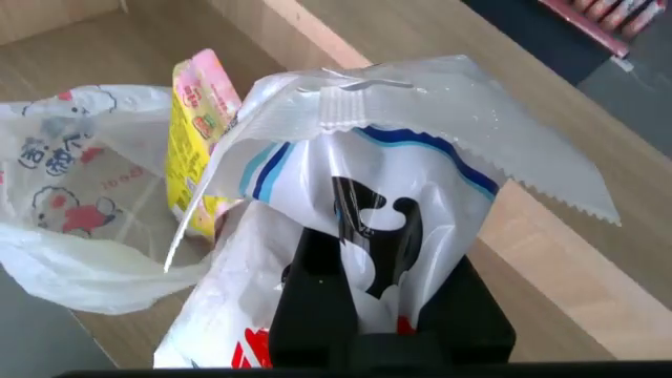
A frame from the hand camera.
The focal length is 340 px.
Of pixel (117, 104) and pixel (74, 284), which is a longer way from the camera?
pixel (117, 104)
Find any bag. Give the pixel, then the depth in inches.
(63, 158), 17.4 inches
